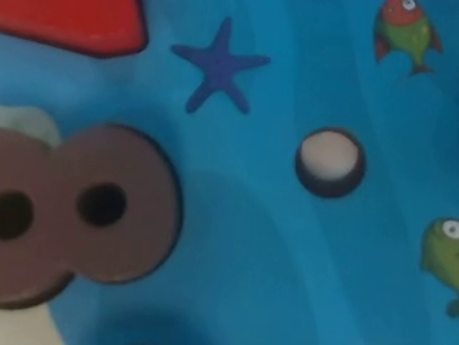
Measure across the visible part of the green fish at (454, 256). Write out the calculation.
Real span ≈ 1.7 cm
Edge pixels: (454, 220), (454, 317)
Span in the image = 317 − 220 = 97 px
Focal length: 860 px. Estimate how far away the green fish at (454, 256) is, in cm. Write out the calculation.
Distance = focal length × real span / span in the image = 860 × 1.7 / 97 = 15.1 cm
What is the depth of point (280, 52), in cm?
14.9
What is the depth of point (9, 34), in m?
0.14
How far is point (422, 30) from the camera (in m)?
0.15
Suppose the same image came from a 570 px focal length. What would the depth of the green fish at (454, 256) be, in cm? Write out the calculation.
Distance = focal length × real span / span in the image = 570 × 1.7 / 97 = 10.0 cm
